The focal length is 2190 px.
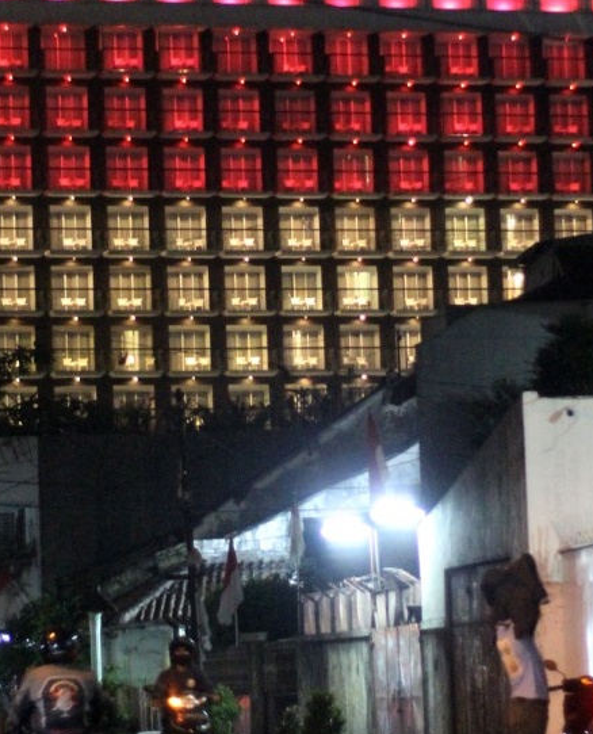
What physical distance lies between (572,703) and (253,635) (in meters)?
22.6

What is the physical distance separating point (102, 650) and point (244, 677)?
1194 cm

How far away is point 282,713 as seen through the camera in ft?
114

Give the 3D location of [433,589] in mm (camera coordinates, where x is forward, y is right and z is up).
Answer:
(28370, 1782, -2889)

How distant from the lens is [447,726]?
26542 mm

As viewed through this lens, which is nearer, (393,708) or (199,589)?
(393,708)

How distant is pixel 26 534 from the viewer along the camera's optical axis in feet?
216

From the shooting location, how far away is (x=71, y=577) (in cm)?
5621

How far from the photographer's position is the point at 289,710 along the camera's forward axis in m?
32.4

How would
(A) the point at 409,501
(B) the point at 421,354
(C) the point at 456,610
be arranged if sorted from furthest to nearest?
(B) the point at 421,354 > (A) the point at 409,501 > (C) the point at 456,610

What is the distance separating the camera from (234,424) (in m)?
69.9

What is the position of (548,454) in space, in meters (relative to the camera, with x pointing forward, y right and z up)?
(24.07, 2.78, -0.96)

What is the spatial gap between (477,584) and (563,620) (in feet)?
10.5

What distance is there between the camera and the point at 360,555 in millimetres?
44927

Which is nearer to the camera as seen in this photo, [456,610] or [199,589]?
[456,610]

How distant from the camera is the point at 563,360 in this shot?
185ft

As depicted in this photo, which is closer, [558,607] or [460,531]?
[558,607]

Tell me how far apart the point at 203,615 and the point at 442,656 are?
14683 mm

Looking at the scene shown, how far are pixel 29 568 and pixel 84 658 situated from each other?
14218 mm

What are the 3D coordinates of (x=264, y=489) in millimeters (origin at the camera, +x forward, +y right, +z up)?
(51056, -744, -2864)

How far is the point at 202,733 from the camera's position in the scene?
20848mm

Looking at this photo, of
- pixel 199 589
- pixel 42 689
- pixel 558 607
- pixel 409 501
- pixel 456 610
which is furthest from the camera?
pixel 199 589

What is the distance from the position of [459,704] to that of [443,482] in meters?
12.4
